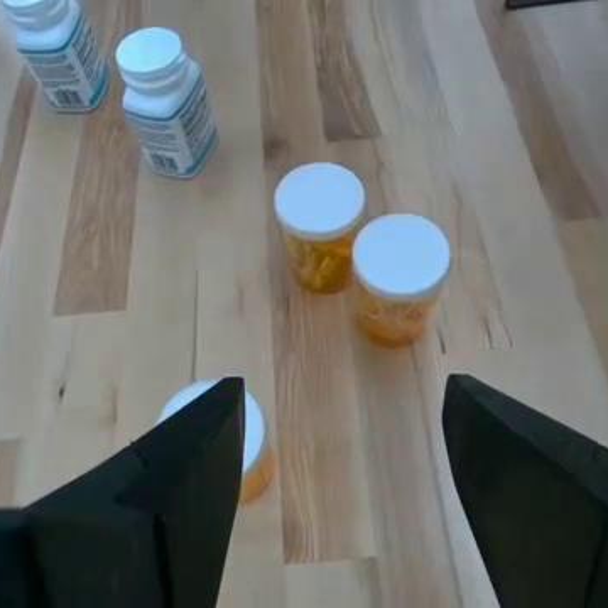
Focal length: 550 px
- Width of the white cap at (318, 196) greater than 9.1 cm? Reply YES or NO.
- NO.
- How far does the camera sit from the white bottle at (164, 100)?
- Roughly 32.5 cm.
